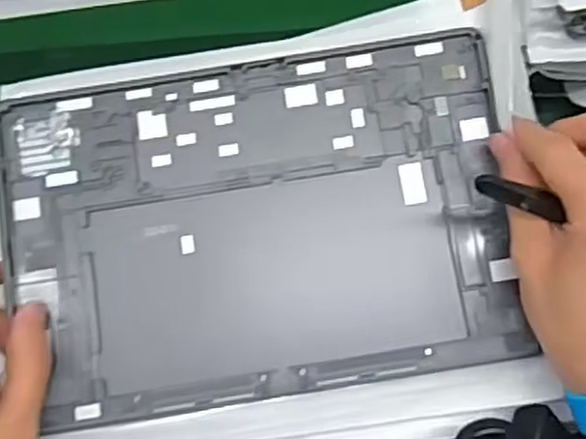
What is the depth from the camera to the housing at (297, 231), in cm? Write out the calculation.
Opposite edges: (8, 295), (503, 214)
Real span across the view ≈ 25.1 cm
Apparent span = sqrt((503 - 8)^2 + (295 - 214)^2) = 502 px
Focal length ≈ 730 px
Distance from the camera = focal length * real span / apparent span = 730 * 25.1 / 502 = 36.5 cm
